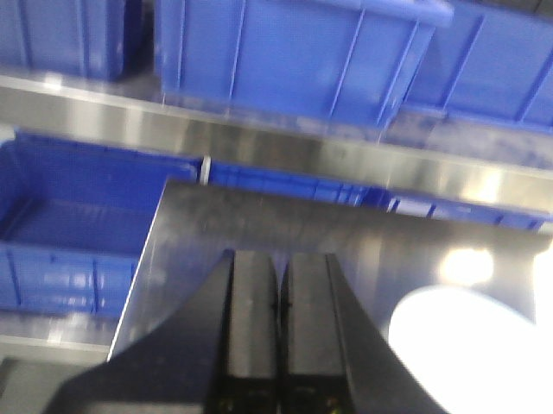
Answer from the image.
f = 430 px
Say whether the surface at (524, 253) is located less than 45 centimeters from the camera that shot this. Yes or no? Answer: No.
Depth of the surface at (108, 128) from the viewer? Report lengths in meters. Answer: About 0.502 meters.
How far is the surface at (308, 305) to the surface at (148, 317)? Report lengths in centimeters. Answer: Approximately 33.0 centimeters.
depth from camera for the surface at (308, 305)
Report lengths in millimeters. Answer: Roughly 93 millimeters from the viewpoint.
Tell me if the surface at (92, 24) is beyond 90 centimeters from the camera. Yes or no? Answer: No.
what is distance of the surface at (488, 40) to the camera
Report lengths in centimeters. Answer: 62.1 centimeters.
